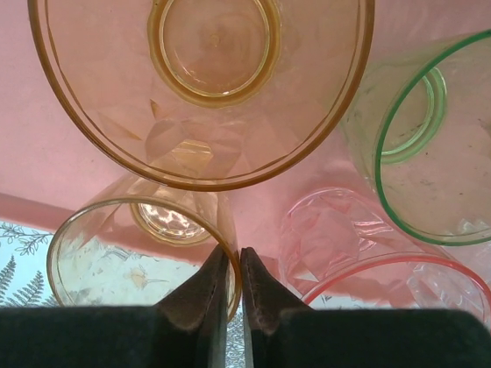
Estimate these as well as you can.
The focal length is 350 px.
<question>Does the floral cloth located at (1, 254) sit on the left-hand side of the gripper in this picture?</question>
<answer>Yes.</answer>
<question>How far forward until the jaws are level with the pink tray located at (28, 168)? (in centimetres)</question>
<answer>5.8 cm.</answer>
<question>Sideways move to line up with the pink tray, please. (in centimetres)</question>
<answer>11.6 cm to the left.</answer>
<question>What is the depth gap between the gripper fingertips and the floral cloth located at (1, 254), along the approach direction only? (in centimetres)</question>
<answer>3.5 cm.</answer>
